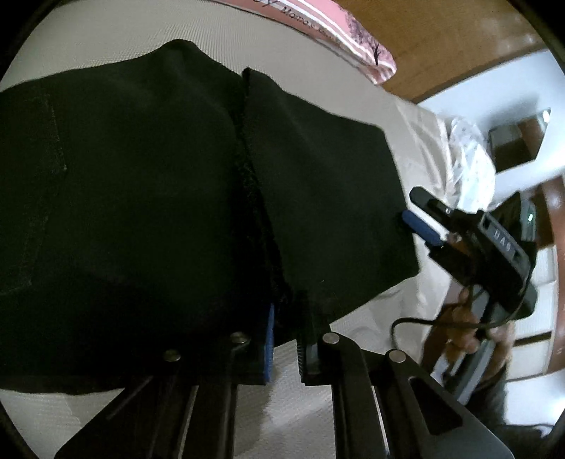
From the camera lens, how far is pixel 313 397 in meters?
0.15

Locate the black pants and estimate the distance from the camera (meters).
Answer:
(159, 197), 0.102 meters

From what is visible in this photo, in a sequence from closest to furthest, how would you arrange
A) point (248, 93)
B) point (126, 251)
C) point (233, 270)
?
point (126, 251)
point (233, 270)
point (248, 93)

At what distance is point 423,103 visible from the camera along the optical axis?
0.68 meters

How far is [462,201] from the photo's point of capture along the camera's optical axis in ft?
2.45

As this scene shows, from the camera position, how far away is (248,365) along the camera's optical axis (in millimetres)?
65

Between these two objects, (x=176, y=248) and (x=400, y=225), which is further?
(x=400, y=225)

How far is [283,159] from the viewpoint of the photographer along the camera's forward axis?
0.494ft

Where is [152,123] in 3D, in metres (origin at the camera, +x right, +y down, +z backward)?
(-0.079, -0.070, -0.101)

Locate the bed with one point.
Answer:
(105, 38)

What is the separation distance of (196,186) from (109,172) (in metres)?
0.05

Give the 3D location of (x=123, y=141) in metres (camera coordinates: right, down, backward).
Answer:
(-0.092, -0.056, -0.090)

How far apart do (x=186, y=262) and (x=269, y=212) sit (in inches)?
2.26

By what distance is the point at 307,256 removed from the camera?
0.480 ft

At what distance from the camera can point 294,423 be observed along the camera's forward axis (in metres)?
0.13

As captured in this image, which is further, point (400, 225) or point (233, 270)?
point (400, 225)

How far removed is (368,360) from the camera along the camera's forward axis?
0.07m

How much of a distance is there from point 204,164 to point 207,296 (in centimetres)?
7.7

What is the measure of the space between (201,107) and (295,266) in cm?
12.5
